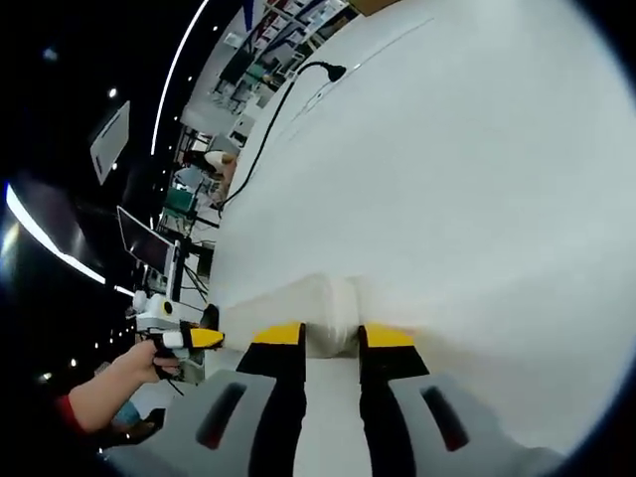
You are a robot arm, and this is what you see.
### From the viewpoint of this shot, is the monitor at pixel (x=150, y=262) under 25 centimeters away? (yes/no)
no

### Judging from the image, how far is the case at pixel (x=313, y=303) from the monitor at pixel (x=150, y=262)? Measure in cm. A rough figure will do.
Straight line: 87 centimeters.

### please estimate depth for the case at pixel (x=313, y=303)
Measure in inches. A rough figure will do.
Somewhere near 5 inches.

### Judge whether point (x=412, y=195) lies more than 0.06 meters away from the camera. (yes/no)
yes

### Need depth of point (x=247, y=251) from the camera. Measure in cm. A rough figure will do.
It's 32 centimeters away.

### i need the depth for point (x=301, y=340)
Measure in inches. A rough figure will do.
Roughly 4 inches.

